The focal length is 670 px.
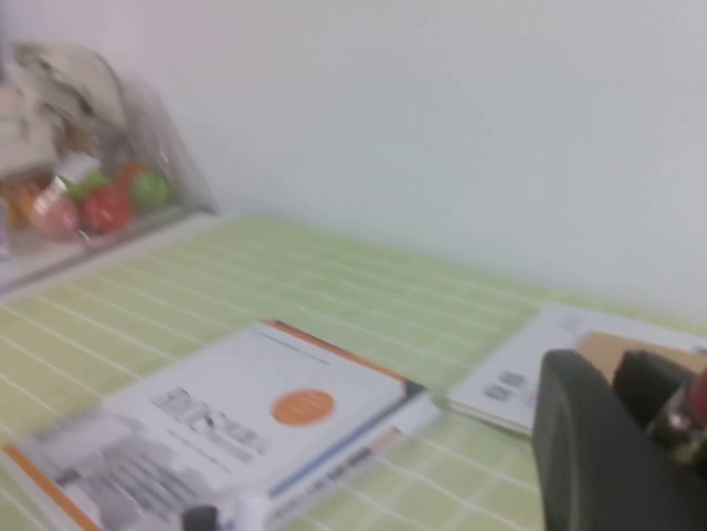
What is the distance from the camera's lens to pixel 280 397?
0.56 metres

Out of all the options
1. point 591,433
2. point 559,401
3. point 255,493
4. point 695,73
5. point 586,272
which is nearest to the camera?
point 591,433

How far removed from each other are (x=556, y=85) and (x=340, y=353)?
0.36m

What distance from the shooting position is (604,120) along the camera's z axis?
0.68m

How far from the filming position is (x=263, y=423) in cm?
52.6

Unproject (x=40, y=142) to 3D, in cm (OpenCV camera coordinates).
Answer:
(-50.1, -21.6, 110.9)

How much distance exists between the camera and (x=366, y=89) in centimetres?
86.4

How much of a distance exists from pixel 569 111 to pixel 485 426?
34.6cm

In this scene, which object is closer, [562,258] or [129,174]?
[562,258]

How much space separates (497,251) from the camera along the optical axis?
832 mm

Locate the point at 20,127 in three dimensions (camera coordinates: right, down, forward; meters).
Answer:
(-0.525, -0.236, 1.092)

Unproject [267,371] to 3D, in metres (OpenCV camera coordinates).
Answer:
(-0.069, 0.088, 0.597)

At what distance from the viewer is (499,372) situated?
610mm

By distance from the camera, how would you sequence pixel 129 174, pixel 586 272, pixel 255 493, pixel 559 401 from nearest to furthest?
pixel 559 401
pixel 255 493
pixel 586 272
pixel 129 174

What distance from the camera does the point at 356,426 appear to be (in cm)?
53.4

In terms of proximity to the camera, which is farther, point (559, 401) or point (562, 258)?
point (562, 258)

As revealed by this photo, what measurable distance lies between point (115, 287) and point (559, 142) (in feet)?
1.91

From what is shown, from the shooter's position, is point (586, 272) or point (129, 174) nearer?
point (586, 272)

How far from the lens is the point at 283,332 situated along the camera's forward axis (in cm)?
66.3

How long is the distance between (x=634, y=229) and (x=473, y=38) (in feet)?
0.88

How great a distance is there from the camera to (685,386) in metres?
0.09

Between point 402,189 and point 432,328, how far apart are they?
0.781ft

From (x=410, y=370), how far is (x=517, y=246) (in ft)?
0.81
